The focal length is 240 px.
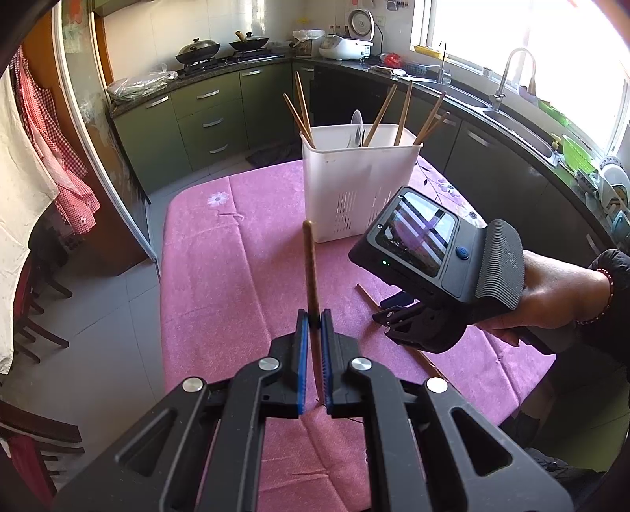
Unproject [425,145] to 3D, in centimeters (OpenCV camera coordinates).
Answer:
(49.8, -49.9, 90.8)

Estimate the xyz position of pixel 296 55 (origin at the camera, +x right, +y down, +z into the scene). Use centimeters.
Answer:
(-11.8, -147.6, 130.3)

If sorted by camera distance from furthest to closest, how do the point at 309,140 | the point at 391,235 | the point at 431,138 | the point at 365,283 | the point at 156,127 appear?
1. the point at 156,127
2. the point at 431,138
3. the point at 365,283
4. the point at 309,140
5. the point at 391,235

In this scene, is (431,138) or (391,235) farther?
(431,138)

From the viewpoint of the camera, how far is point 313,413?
224 millimetres

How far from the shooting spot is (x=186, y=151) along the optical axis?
55.47 inches

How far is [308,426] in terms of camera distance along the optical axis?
21.5 cm

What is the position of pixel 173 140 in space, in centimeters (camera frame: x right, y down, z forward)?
(-92.8, -78.8, 128.9)

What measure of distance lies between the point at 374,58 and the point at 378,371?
181.7cm

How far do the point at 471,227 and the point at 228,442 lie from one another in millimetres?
205

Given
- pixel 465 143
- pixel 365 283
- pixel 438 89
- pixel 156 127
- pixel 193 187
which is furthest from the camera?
pixel 156 127

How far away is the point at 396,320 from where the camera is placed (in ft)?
0.724

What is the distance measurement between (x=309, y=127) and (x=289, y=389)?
267 mm

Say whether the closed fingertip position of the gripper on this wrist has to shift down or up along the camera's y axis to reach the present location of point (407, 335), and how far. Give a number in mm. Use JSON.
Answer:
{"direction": "down", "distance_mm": 29}

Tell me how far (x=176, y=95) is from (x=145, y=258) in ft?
3.367

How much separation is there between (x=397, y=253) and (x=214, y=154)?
5.895 feet

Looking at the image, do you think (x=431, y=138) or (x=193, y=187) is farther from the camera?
(x=431, y=138)

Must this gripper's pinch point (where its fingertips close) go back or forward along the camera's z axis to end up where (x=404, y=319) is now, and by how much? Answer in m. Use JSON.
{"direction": "forward", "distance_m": 0.075}

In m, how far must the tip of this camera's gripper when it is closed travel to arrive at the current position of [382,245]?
0.067

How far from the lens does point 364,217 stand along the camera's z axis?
33.8 centimetres

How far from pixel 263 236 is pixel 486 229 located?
302mm

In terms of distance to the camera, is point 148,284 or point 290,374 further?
point 148,284

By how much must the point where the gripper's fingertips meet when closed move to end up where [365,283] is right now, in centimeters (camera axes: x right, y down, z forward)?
(7.2, 0.0, 19.1)

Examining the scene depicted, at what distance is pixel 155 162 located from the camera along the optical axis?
1.319 metres

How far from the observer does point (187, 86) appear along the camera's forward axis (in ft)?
3.482

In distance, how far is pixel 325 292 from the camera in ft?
1.028

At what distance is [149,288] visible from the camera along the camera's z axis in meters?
1.101
